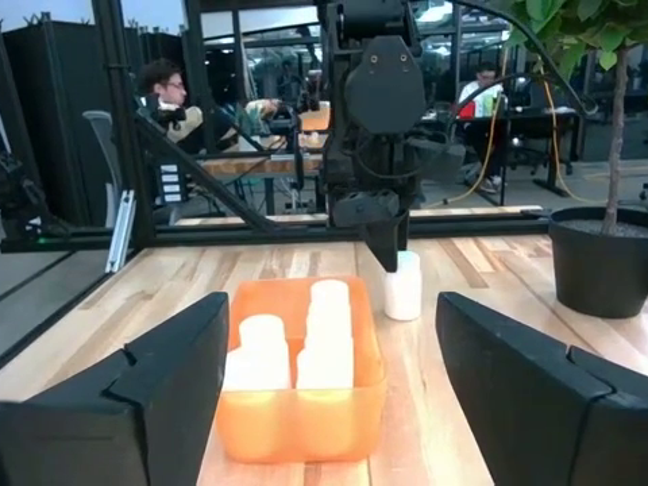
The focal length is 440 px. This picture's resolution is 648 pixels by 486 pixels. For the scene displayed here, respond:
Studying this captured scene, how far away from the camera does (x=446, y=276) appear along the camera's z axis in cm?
61.5

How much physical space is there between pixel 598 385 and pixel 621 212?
539 millimetres

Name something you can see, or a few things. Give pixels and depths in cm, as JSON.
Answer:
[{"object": "table", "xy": [466, 365], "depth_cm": 9.5}]

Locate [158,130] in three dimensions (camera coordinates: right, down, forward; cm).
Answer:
(-27.9, -19.0, 72.2)

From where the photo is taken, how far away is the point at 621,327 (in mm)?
468

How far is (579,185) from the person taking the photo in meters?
3.789

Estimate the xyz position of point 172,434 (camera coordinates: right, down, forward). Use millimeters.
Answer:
(-24, 30, 67)

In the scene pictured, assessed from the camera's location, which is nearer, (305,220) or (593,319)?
(593,319)

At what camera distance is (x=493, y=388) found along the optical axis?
3.36 inches

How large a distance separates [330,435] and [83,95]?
3.921 m

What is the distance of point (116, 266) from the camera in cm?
68.7

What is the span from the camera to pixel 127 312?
542mm

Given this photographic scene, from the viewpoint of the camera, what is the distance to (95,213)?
140.97 inches

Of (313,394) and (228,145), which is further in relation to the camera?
(228,145)

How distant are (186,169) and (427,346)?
0.511 meters

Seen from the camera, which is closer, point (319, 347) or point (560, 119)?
point (319, 347)

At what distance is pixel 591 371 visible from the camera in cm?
7.0

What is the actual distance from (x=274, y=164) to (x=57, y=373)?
1.346 meters
